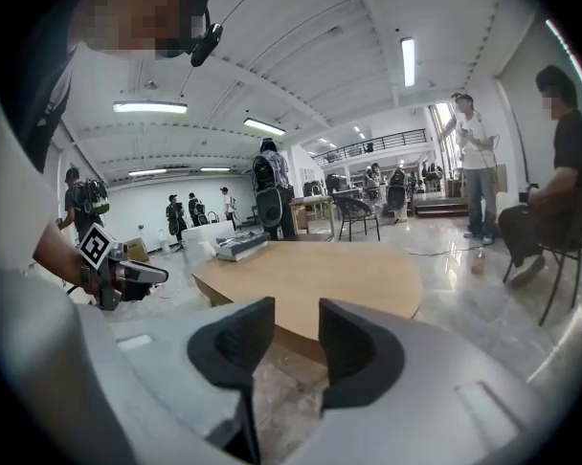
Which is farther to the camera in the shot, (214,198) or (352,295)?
(214,198)

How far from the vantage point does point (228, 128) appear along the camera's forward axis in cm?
307.8

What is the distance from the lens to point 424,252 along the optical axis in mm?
1161

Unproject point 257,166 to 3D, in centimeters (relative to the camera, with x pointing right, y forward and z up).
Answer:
(-41.5, 167.5, 81.2)

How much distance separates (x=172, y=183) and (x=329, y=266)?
6.159 m

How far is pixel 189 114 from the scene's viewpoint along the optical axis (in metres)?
2.075

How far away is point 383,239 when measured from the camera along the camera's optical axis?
179.7 centimetres

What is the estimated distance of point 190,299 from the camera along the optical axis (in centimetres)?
120.6

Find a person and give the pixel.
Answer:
(575, 155)

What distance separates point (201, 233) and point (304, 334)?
9.268 ft

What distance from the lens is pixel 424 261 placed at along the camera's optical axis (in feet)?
3.331

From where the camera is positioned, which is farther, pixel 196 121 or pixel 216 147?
pixel 216 147

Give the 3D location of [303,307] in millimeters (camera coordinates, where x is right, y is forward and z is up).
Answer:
(27, 299, -166)

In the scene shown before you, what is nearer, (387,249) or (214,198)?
(387,249)

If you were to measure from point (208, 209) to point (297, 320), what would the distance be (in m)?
5.604

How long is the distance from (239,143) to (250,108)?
1714mm

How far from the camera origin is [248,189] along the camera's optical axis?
16.929ft

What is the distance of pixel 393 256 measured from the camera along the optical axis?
411 millimetres
